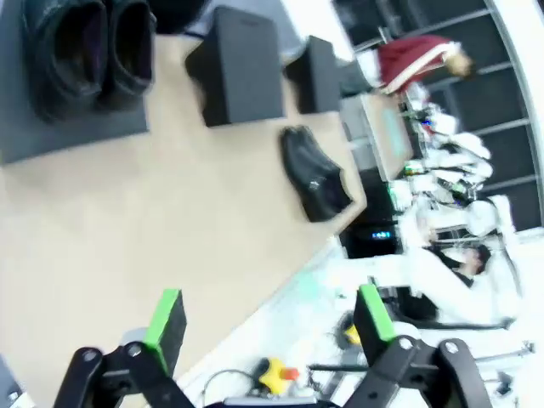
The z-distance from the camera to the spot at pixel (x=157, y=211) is 47 centimeters.
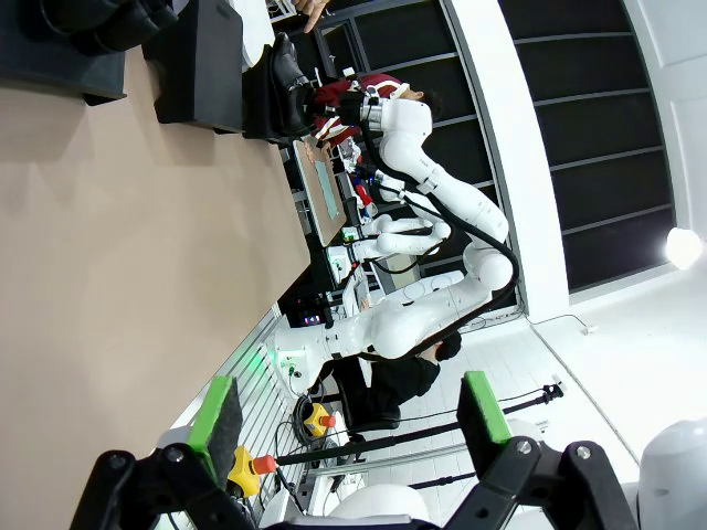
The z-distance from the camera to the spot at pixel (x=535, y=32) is 361 centimeters.
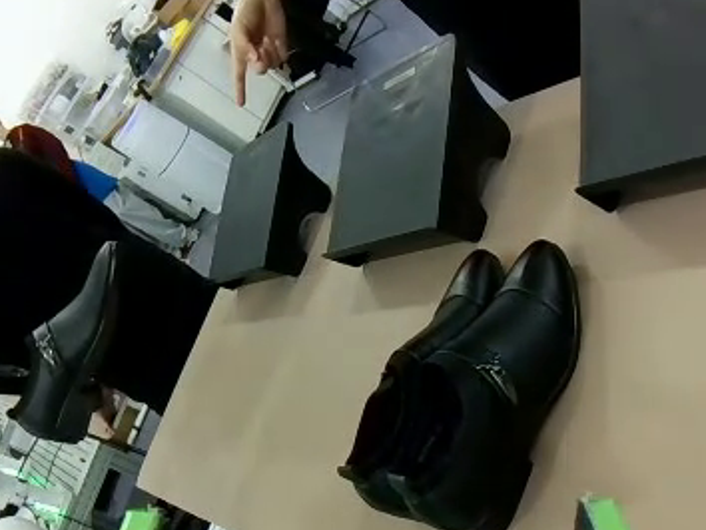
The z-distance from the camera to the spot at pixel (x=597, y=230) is 64 centimeters.
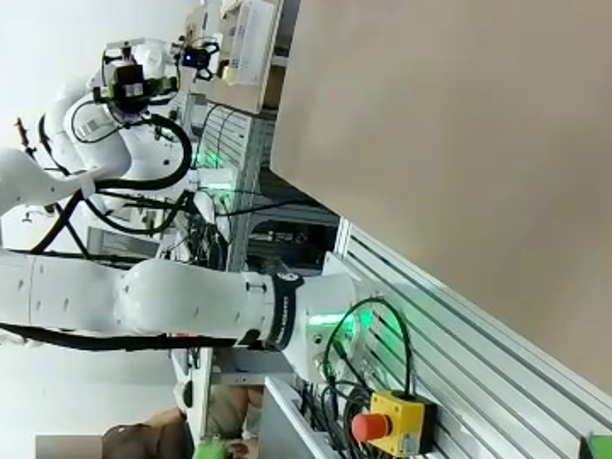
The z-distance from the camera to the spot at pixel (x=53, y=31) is 467 centimeters.
